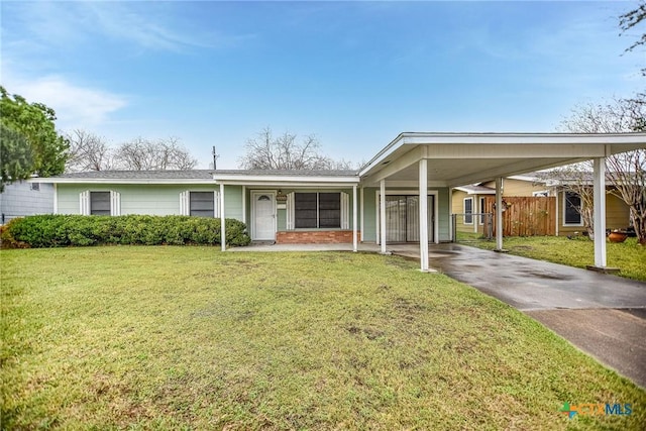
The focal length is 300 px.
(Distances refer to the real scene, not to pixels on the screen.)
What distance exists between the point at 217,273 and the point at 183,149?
86.4ft

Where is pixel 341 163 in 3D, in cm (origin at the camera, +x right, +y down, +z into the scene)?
(188, -530, 3045)

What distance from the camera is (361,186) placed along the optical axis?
11867 millimetres

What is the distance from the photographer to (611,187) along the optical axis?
14.6m

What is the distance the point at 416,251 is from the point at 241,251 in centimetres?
573

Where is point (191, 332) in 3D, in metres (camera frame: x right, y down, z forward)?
(-1.40, 1.24, 3.20)

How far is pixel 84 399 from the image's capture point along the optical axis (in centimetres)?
208

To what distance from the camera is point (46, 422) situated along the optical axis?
72.6 inches

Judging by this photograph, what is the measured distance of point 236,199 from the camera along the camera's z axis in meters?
12.3

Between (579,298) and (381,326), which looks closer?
(381,326)

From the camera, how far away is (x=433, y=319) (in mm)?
3600

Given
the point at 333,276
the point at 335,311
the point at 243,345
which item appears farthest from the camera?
the point at 333,276

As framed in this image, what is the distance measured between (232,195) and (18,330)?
30.5ft

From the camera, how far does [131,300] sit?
4.32 meters

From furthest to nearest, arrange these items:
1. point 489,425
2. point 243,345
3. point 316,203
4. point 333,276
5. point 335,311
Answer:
point 316,203 → point 333,276 → point 335,311 → point 243,345 → point 489,425

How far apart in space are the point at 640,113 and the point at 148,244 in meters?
18.1

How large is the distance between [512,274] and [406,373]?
17.2 ft

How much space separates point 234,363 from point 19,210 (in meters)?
13.3

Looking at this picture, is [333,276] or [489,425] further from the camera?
[333,276]

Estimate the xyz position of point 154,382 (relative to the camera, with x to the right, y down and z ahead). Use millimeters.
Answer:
(-1275, 1264, 2289)

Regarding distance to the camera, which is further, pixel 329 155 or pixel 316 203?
pixel 329 155

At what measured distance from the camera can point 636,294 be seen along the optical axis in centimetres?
474

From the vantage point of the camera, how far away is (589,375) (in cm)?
235
